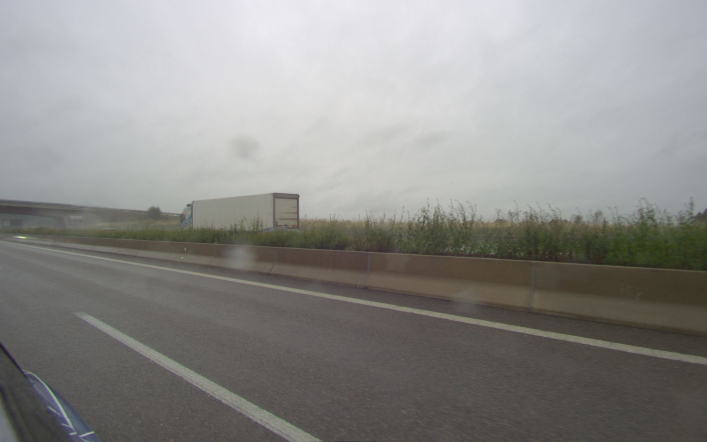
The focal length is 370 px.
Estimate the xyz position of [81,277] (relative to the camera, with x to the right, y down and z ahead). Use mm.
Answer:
(-7895, 1677, 10898)

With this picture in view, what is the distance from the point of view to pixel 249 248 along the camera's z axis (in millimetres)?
11630

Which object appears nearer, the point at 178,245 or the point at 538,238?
the point at 538,238

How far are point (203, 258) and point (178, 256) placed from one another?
2088mm

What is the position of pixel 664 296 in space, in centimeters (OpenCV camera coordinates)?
(435, 103, 505)

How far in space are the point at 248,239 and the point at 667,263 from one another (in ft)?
37.7

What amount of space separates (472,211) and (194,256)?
33.6 ft

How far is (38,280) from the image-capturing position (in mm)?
10538

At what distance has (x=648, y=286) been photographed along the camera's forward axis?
16.9ft

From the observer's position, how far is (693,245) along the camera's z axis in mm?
5539

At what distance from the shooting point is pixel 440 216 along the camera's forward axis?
29.0 ft

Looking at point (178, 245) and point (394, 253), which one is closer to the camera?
point (394, 253)

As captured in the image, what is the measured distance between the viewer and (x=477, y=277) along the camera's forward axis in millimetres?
6749

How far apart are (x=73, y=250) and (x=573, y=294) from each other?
29111 mm

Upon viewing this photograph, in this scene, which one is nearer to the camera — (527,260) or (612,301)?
(612,301)

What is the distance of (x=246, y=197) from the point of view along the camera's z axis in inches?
1223

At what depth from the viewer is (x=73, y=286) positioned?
9540 millimetres

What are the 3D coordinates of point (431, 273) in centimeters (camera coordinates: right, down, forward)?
(167, 105, 740)

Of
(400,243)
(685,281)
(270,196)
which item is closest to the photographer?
(685,281)

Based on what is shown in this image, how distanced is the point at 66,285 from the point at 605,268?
11.9 meters

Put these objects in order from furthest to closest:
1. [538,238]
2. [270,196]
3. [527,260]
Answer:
[270,196] > [538,238] > [527,260]

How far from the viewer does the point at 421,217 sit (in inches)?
359

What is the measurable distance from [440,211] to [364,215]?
194cm
